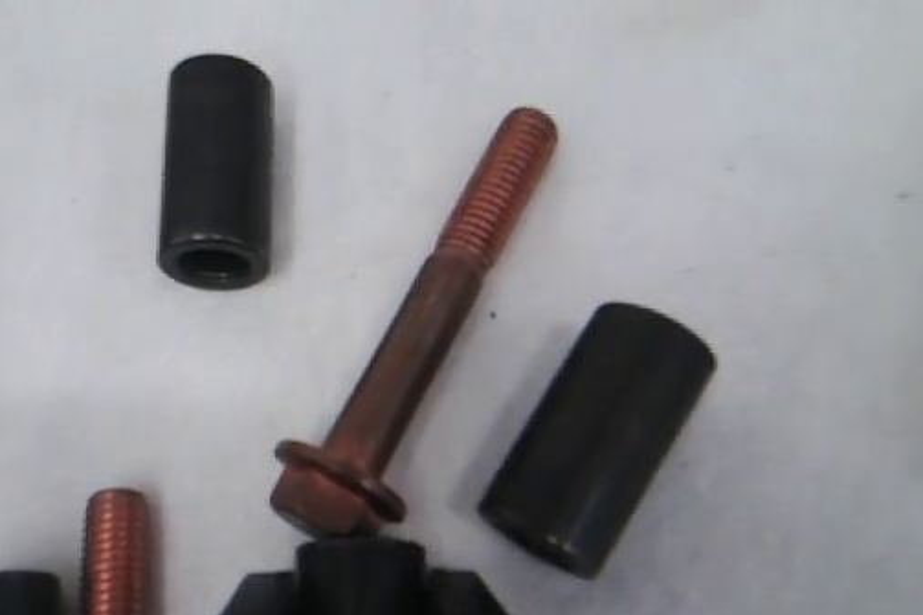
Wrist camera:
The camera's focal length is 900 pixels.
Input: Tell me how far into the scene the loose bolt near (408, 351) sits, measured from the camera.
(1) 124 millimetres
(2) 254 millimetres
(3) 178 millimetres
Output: 1
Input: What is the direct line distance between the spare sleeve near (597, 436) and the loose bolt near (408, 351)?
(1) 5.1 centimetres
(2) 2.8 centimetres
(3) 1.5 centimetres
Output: 2
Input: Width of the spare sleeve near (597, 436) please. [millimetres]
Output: 16 millimetres
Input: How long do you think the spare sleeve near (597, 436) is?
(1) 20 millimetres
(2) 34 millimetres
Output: 2
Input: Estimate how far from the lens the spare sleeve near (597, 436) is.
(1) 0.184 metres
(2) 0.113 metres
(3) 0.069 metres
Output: 2
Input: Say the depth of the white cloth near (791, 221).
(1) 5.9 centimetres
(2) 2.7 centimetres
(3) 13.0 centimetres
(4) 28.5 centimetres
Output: 3
